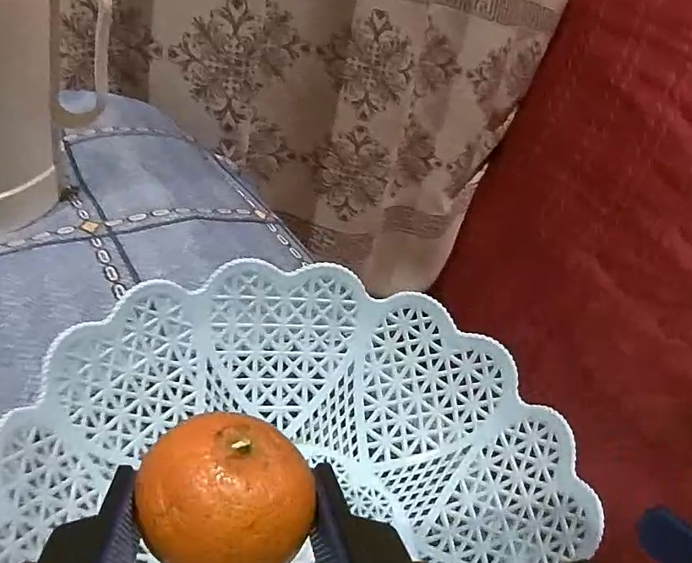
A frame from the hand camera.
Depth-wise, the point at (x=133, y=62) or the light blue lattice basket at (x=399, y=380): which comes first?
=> light blue lattice basket at (x=399, y=380)
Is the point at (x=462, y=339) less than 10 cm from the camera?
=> no
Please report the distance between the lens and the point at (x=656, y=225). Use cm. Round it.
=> 76
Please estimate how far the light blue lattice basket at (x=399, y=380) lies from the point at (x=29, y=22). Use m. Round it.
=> 0.27
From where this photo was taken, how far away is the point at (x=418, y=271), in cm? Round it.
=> 101
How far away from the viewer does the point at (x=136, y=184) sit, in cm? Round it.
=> 35
